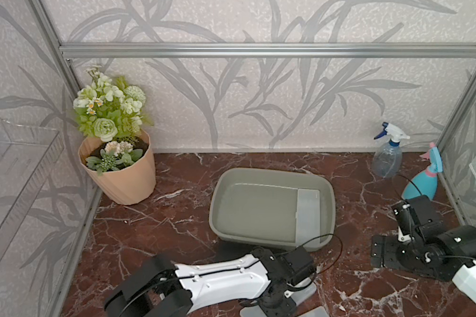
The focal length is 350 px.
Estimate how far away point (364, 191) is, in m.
1.126
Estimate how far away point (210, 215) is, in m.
0.992
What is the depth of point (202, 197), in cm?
111.5
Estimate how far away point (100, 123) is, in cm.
89.7
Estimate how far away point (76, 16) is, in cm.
90.8
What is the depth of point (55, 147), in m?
0.769
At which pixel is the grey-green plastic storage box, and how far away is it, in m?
(256, 206), 1.114 m
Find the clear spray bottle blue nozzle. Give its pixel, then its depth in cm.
(387, 160), 116.7 cm
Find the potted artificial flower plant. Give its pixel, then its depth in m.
(119, 156), 0.958 m
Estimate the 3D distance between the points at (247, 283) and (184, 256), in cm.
45.0
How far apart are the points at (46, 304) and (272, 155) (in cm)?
80.5
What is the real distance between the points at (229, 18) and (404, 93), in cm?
59.3
